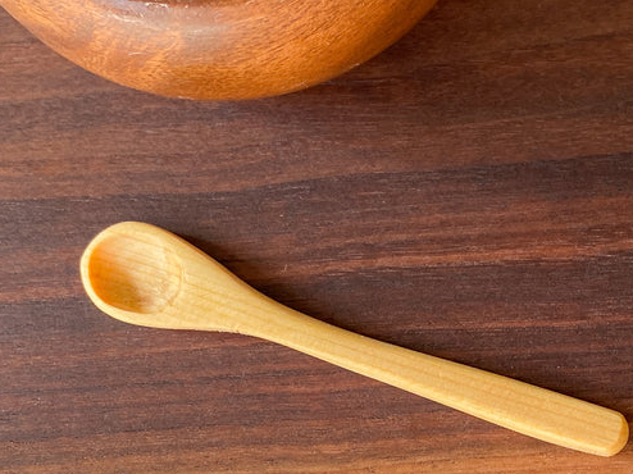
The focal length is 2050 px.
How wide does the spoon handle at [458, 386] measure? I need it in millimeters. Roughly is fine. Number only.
7
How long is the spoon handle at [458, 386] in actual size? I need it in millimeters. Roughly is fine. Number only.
67
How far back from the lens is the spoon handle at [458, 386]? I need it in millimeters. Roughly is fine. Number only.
366
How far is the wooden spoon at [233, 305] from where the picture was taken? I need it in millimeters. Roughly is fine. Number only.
369
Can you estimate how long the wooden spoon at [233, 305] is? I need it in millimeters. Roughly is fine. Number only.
103
